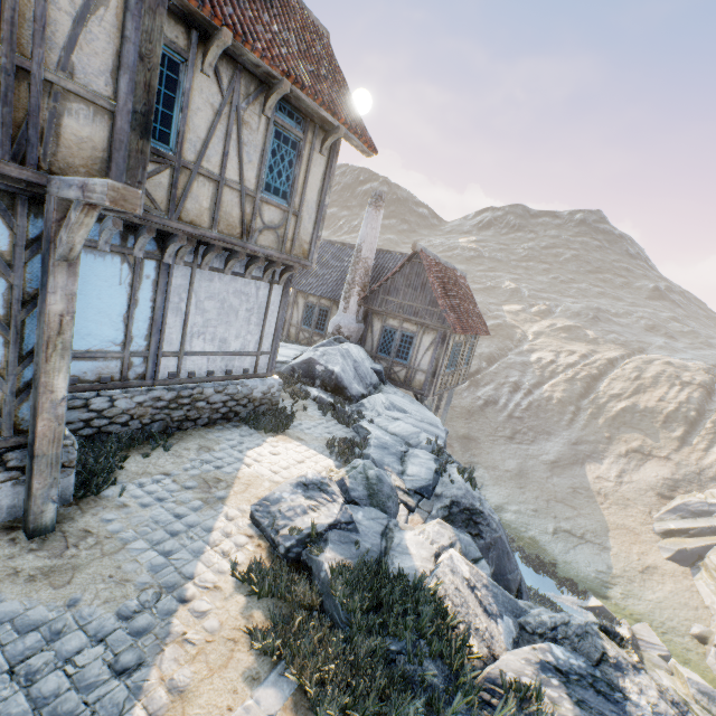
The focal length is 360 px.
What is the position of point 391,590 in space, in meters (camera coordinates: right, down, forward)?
(0.39, 2.77, 4.27)

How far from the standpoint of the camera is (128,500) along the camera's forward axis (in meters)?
5.26

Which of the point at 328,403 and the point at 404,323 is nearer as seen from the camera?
the point at 328,403

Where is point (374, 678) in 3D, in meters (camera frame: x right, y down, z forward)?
(0.16, 3.09, 3.45)

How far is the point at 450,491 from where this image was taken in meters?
7.45

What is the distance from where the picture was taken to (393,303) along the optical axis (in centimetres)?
1582

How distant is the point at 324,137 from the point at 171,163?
3.54 meters

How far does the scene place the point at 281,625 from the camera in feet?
12.4

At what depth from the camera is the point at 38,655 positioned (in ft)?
10.4

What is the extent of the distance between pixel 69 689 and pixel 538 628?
198 inches

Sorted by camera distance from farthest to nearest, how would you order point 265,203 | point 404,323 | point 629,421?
point 629,421, point 404,323, point 265,203

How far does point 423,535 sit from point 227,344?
565 cm

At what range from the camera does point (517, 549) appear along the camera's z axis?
22312 millimetres

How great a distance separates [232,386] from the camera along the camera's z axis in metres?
8.36

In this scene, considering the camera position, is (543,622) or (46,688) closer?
(46,688)

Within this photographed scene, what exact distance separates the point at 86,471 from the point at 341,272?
1521 cm

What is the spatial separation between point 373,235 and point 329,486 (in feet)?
42.0

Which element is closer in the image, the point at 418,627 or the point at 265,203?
the point at 418,627

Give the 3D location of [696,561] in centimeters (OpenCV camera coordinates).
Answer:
(2114, 1268, 2236)

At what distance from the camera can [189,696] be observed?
10.3 ft

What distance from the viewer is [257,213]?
709 centimetres

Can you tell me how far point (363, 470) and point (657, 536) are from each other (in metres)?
28.8

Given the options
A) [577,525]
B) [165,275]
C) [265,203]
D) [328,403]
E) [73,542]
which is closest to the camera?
[73,542]
